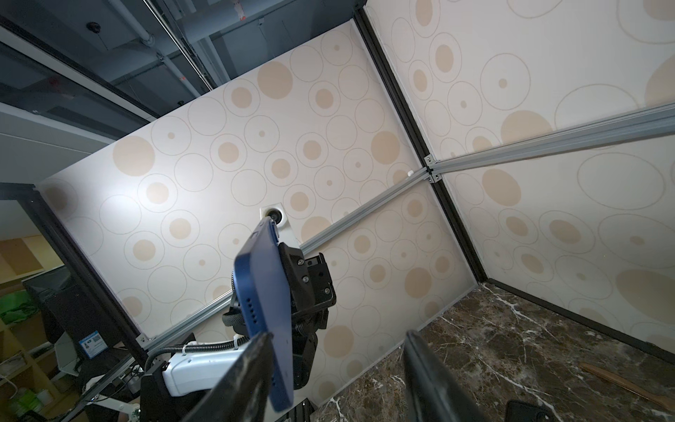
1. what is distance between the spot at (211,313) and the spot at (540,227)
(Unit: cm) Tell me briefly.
Straight line: 90.6 centimetres.
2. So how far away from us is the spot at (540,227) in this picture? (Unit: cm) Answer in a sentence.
Its depth is about 56.6 centimetres.
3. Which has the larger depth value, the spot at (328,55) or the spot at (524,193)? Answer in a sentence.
It's the spot at (328,55).
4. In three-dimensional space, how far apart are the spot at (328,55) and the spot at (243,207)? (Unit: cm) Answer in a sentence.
That's roughly 52.4 centimetres.
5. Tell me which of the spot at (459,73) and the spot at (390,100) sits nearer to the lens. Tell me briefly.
The spot at (459,73), by the look of it.
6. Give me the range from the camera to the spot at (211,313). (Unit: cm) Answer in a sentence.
It's 69.5 centimetres away.
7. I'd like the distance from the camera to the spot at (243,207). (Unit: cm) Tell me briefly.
Looks like 72.1 centimetres.
